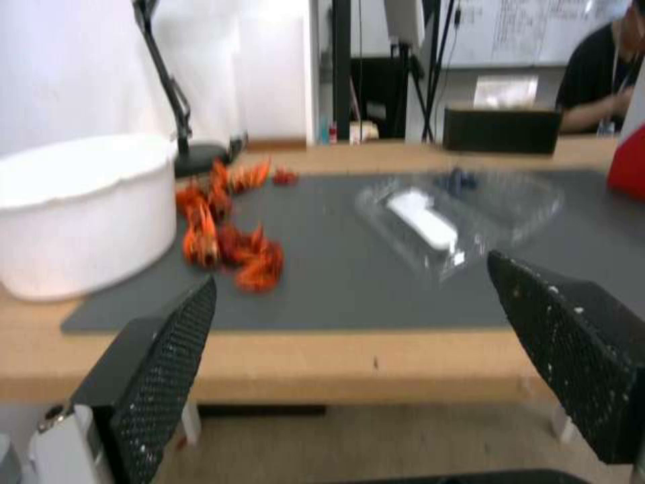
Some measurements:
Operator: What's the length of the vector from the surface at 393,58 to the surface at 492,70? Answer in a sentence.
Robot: The actual distance between the surface at 393,58 and the surface at 492,70 is close to 88.5 centimetres.
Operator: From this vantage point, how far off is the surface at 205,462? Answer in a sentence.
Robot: The range from the camera to the surface at 205,462 is 105.2 centimetres.
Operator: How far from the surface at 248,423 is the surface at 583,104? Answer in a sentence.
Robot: The distance from the surface at 583,104 to the surface at 248,423 is 207.0 centimetres.
